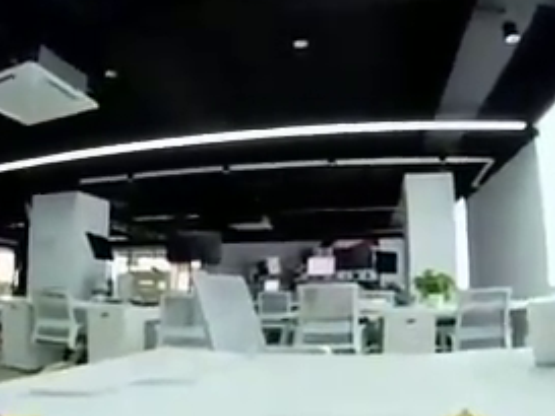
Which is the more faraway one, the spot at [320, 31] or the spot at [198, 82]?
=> spot at [198, 82]
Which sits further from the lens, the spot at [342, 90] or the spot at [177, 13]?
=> spot at [342, 90]
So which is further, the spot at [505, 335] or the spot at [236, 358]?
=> spot at [505, 335]
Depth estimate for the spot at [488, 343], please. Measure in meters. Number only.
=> 2.90
